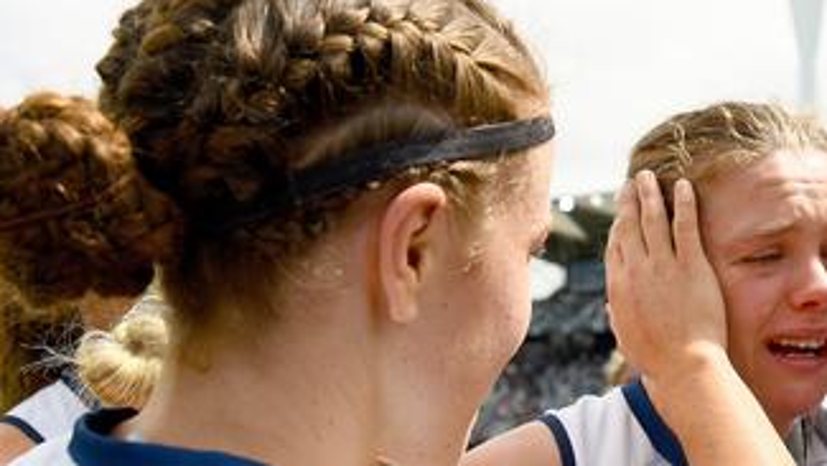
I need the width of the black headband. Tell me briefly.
Probably around 1.4 cm.
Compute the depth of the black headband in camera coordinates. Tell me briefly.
Around 88.6 cm.
